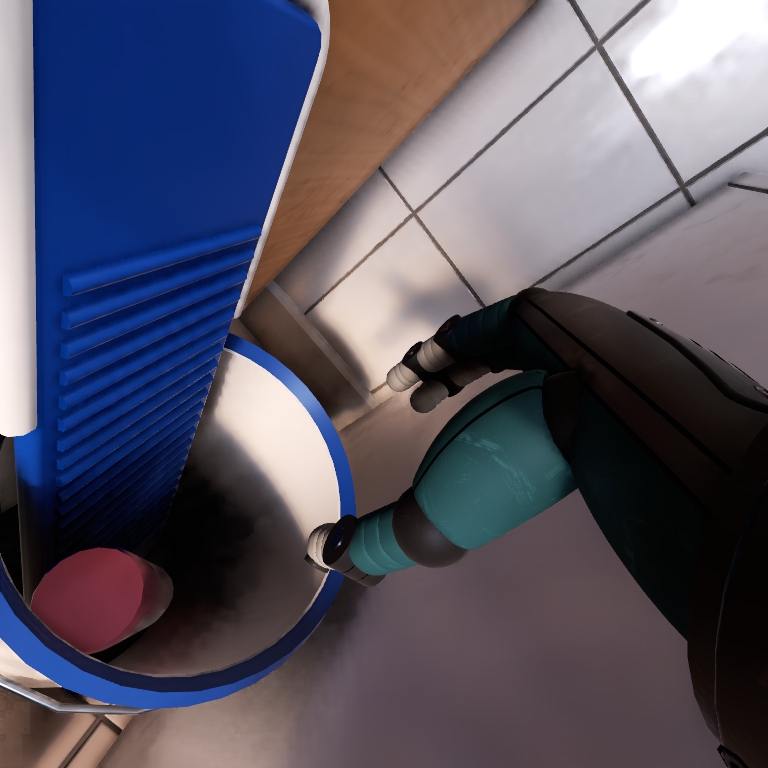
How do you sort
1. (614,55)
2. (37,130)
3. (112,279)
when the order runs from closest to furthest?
(37,130), (112,279), (614,55)

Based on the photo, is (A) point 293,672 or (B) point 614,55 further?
(B) point 614,55

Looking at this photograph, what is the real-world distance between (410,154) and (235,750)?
0.557 m

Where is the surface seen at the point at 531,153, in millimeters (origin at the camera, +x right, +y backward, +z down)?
(162, -458, -253)

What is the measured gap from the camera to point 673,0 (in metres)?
0.371

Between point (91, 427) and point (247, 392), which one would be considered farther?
point (247, 392)

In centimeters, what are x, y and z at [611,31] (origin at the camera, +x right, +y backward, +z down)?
(21.5, -39.4, -33.4)

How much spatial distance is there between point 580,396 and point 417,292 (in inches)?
20.34

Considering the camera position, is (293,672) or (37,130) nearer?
(37,130)

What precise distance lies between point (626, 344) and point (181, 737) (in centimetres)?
36.8

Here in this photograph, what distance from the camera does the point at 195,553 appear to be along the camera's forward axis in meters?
0.415

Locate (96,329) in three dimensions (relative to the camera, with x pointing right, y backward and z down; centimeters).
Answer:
(-10.9, -15.8, -2.1)

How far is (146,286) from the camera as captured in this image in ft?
0.549

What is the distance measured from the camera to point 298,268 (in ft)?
2.010

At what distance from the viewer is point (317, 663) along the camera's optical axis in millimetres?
245

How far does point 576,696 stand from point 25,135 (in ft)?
0.732

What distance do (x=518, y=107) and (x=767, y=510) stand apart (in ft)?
1.700

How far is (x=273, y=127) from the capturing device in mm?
183

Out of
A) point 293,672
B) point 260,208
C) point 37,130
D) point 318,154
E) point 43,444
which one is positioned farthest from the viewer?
point 318,154

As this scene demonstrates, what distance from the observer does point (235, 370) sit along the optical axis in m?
0.318

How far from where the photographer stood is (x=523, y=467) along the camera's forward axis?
2.92 inches

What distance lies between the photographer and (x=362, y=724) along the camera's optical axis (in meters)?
0.188

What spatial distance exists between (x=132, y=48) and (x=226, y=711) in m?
0.342
